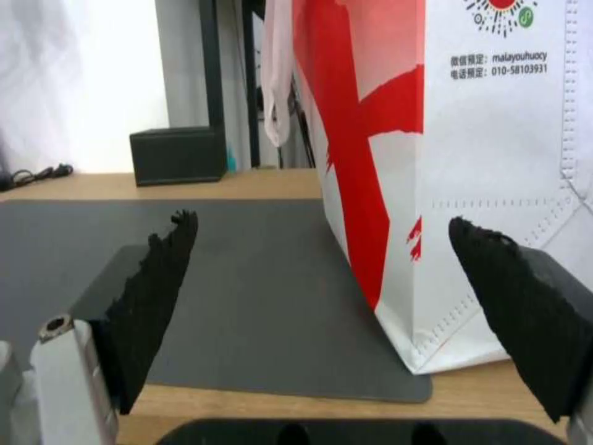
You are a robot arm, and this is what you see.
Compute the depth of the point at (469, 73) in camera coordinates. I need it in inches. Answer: 7 in
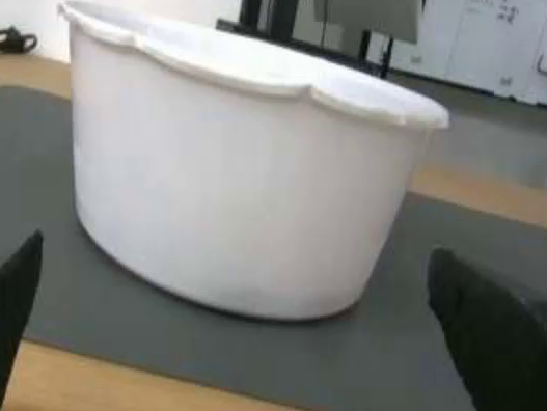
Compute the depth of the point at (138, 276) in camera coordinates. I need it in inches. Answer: 11 in
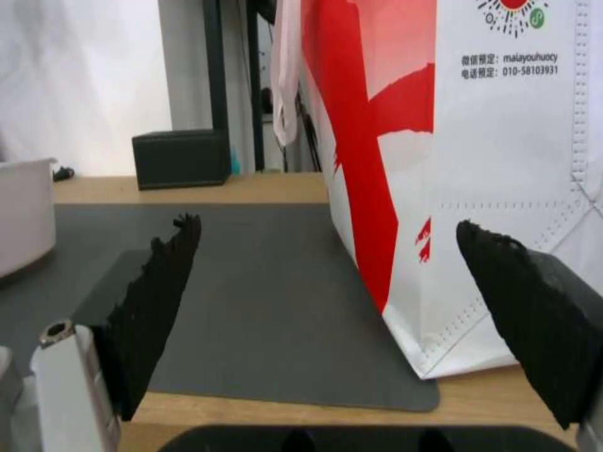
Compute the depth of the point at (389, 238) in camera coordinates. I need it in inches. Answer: 9 in
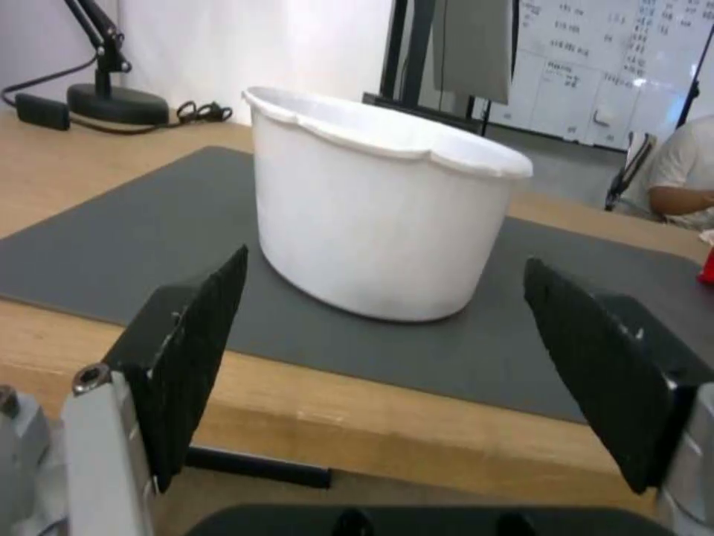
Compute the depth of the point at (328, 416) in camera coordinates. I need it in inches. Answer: 8 in
